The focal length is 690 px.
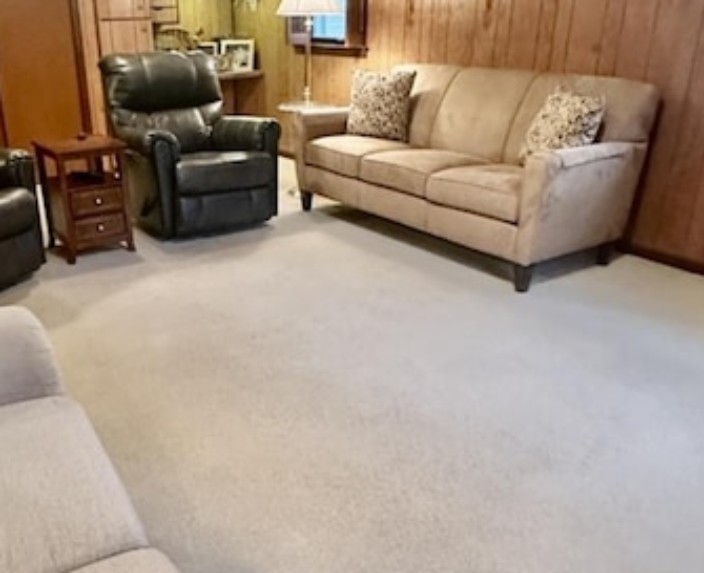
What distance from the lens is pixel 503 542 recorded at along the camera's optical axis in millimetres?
1841

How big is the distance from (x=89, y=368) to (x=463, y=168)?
2290mm

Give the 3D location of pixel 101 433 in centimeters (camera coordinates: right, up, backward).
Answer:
(-84, -49, -219)

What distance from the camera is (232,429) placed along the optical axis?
2.27 m

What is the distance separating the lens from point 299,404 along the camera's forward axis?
8.02 feet

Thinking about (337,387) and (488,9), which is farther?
(488,9)

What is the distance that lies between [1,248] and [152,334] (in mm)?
990

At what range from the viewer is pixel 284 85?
21.7 ft

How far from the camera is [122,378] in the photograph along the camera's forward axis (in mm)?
2551

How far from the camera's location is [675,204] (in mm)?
3901

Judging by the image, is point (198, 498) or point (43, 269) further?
point (43, 269)

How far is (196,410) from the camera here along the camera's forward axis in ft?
7.77

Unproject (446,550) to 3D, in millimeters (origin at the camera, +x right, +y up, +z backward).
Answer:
(236, -686, -1794)

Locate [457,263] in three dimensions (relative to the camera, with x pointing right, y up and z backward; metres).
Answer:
(0.55, 0.12, -3.93)

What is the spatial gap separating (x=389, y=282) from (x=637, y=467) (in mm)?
1670

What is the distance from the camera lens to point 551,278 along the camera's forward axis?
12.4 ft

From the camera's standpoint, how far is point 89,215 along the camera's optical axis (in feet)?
12.3

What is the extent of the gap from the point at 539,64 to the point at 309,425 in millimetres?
3055

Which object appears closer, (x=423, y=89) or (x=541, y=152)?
(x=541, y=152)

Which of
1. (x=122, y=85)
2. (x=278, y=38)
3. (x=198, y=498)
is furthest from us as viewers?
(x=278, y=38)

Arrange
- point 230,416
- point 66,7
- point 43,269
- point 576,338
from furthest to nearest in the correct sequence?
point 66,7
point 43,269
point 576,338
point 230,416

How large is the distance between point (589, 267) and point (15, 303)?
2.99m

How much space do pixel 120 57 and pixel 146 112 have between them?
0.36 meters
